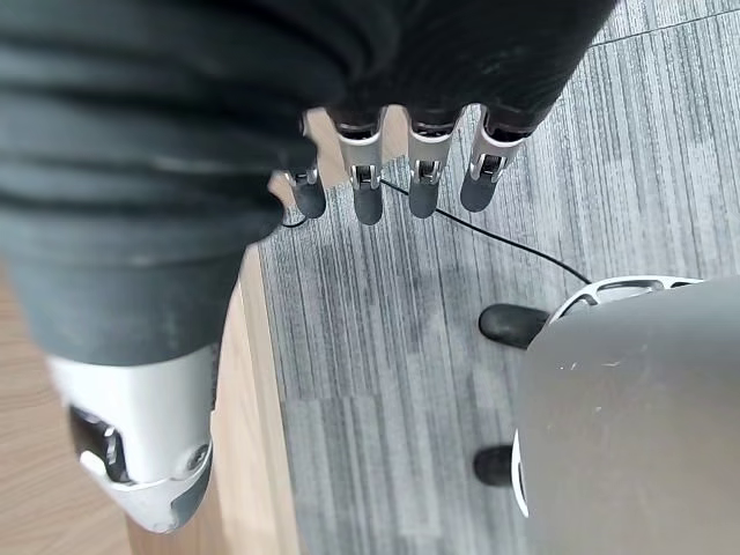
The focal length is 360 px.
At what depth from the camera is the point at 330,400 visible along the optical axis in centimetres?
68.6

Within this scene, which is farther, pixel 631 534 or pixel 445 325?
pixel 445 325

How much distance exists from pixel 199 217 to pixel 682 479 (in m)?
0.12

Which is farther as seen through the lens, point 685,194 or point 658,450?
point 685,194

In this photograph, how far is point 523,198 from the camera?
573mm

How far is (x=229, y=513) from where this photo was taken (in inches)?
26.53

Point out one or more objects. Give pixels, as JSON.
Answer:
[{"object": "carpet", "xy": [383, 380]}]

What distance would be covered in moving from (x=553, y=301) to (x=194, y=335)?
608 millimetres

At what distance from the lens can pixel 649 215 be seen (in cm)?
52.8

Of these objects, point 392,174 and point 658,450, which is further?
point 392,174

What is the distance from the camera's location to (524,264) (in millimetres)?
578

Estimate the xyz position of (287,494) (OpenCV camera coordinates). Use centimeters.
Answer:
(-12.0, 37.4, 69.6)

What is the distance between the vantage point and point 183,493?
81 mm

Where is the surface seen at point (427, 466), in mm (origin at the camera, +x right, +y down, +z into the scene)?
(132, 295, 637)

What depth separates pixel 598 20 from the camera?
0.07 metres

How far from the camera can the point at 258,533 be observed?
66.1cm

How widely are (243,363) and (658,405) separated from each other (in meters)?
0.62

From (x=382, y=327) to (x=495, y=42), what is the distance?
0.60 meters
